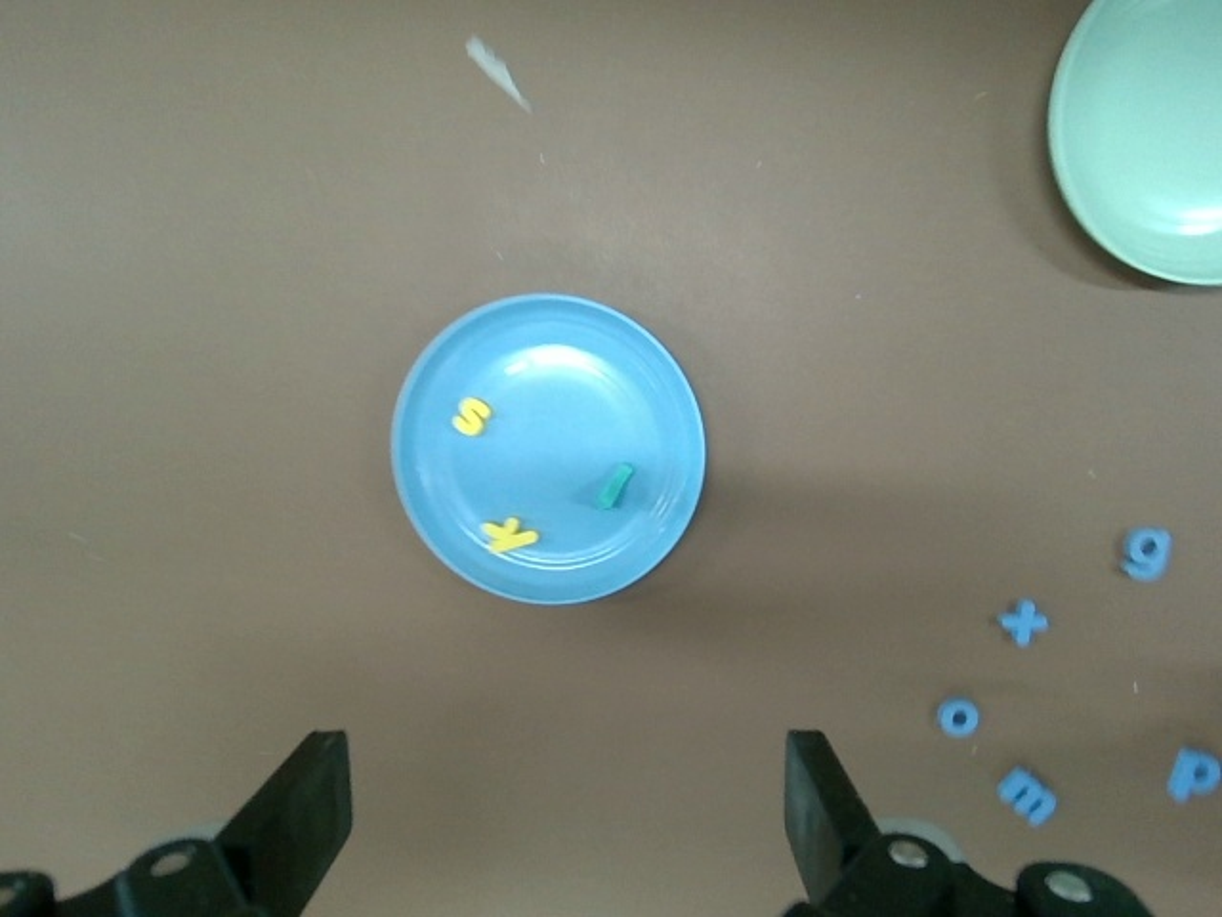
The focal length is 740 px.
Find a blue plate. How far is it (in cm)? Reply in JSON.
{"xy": [548, 430], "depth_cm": 48.2}
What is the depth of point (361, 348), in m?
0.486
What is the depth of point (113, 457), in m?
0.505
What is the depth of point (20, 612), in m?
0.527
